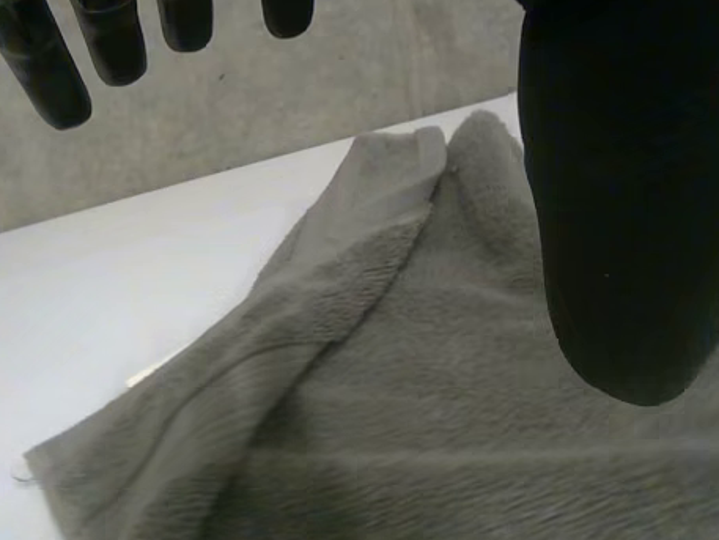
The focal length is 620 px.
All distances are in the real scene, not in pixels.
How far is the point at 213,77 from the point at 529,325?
475 millimetres

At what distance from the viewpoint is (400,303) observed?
33.3cm

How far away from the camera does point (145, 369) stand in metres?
0.342

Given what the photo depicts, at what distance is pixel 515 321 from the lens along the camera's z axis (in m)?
0.312

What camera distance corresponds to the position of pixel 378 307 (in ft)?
1.092

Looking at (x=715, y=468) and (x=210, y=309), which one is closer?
(x=715, y=468)

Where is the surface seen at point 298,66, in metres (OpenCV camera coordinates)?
(-0.067, -0.221, 0.668)

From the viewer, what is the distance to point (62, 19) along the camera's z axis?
583 millimetres

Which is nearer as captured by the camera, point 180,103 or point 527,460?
point 527,460

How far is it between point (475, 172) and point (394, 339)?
0.470ft

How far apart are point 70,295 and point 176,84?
0.928ft

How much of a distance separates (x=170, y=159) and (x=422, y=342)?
462 mm

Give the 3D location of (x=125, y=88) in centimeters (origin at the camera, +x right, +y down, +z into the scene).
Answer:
(-24.6, -19.0, 62.7)

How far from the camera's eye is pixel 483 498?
222mm

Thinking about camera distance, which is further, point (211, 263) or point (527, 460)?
point (211, 263)

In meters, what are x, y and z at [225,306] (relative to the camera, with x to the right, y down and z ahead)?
(-0.087, 0.023, 0.394)

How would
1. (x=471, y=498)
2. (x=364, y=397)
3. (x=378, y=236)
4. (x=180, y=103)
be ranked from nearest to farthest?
(x=471, y=498) → (x=364, y=397) → (x=378, y=236) → (x=180, y=103)

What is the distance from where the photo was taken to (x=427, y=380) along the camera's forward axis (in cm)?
28.3

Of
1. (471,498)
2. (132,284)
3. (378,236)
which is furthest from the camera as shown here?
(132,284)

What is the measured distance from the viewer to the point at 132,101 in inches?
24.98

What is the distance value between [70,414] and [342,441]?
0.519 ft

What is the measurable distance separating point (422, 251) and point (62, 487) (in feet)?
0.741

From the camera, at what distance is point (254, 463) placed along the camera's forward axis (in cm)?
24.6
